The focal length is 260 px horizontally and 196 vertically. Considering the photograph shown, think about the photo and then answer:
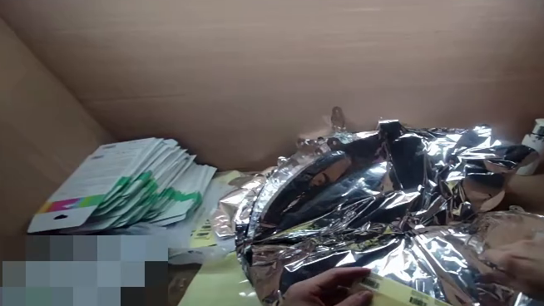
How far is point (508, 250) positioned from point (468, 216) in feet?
0.833

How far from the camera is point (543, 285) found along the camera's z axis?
0.154 metres

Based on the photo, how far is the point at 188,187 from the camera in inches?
30.45

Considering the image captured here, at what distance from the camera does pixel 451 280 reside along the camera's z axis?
31.3 centimetres

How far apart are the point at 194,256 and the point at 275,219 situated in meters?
0.229

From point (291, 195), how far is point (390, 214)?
0.190 m

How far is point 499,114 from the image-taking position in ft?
1.735

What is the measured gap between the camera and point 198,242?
59.2cm

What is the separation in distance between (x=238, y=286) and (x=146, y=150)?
44.5 cm

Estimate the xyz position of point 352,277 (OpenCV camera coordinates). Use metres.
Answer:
(0.083, 0.189, 0.269)

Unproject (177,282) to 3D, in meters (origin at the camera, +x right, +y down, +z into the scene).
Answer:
(-0.162, 0.303, 0.511)

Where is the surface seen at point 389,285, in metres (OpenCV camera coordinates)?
(0.129, 0.210, 0.261)

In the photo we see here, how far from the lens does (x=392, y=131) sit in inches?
19.17

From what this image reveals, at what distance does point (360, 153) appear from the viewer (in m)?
0.495

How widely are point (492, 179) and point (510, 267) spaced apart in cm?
30.4

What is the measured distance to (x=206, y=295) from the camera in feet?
1.456

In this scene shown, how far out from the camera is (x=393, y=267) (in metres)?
0.376
